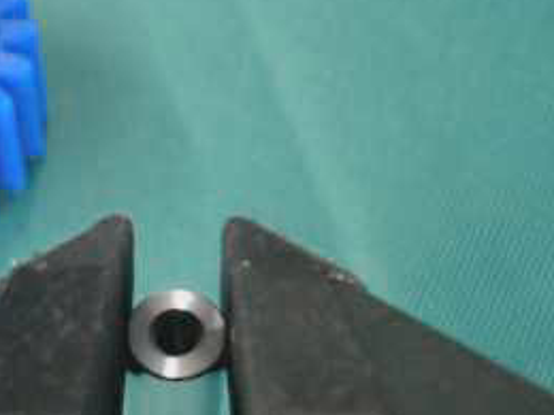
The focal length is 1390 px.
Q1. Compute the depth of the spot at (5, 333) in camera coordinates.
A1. ~11.2 cm

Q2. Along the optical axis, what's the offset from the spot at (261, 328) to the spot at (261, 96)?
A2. ~18.6 cm

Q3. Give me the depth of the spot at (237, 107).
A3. ~30.3 cm

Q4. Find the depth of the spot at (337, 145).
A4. ~29.8 cm

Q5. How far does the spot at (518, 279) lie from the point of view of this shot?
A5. ~28.2 cm

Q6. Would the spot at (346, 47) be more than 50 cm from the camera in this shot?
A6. No

